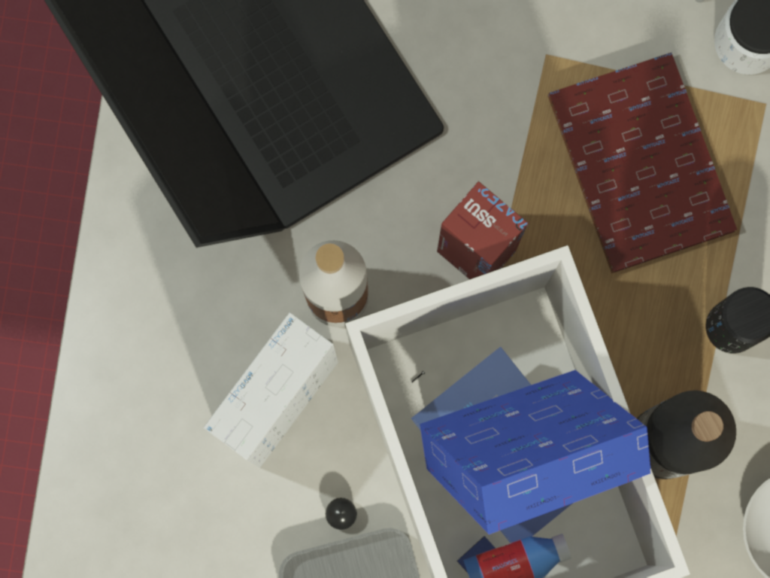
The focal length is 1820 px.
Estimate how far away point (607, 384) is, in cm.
198.8
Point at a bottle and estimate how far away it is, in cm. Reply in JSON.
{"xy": [519, 558], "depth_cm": 202.9}
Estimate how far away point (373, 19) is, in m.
2.26
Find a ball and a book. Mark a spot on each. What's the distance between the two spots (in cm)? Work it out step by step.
Ball: pixel (341, 513), depth ≈ 214.8 cm
Book: pixel (641, 162), depth ≈ 222.7 cm
Gap in the image plane ≈ 55.7 cm
Depth gap = 222.7 - 214.8 = 7.9 cm
Total distance = sqrt(gap in the image plane^2 + depth gap^2) = sqrt(55.7^2 + 7.9^2) = 56.3 cm
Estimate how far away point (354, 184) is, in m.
2.23
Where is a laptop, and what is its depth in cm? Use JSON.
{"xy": [250, 102], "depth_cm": 224.5}
